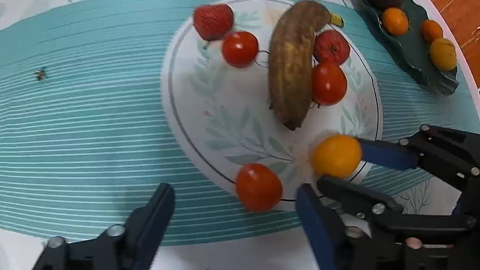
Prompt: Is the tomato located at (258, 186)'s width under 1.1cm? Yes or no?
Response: no

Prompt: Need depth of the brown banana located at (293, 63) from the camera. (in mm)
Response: approximately 142mm

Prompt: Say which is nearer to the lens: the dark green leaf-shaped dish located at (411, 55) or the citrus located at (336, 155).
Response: the citrus

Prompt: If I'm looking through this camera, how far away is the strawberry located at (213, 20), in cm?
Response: approximately 15.1cm

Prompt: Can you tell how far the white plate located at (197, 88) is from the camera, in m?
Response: approximately 0.157m

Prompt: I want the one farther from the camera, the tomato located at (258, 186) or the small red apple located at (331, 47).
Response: the small red apple

